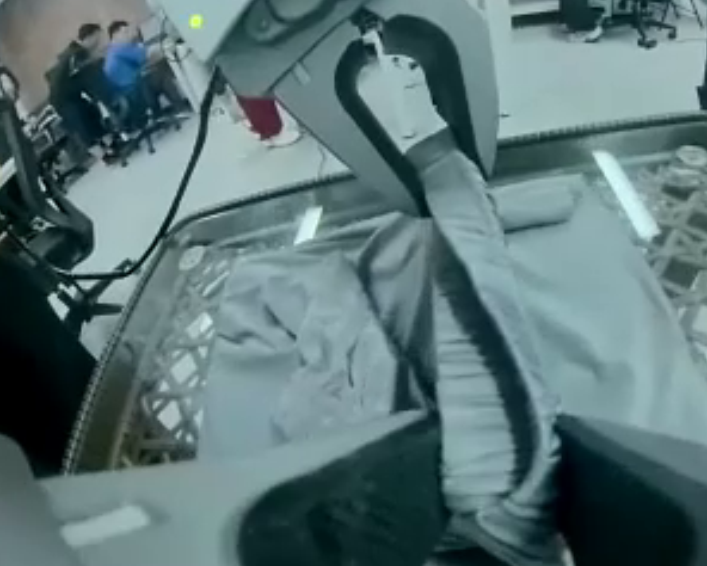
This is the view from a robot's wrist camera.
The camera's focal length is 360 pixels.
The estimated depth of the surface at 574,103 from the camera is 146 cm.
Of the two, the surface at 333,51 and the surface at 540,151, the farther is the surface at 540,151.
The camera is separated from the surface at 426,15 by 14 cm.
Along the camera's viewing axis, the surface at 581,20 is 187 cm out.
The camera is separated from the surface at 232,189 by 210 cm.
